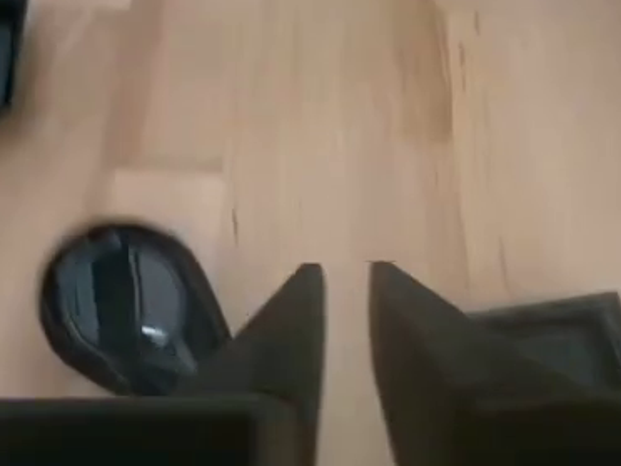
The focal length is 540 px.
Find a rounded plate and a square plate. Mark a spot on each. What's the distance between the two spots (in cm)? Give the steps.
Rounded plate: at (124, 304), depth ≈ 17.0 cm
Square plate: at (561, 338), depth ≈ 18.4 cm
Gap across the image ≈ 14.5 cm
Depth gap = 18.4 - 17.0 = 1.4 cm
Straight-line distance = sqrt(gap across the image^2 + depth gap^2) = sqrt(14.5^2 + 1.4^2) = 14.6 cm
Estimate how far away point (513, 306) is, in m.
0.20
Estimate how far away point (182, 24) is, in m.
0.24
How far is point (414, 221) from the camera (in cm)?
20.7
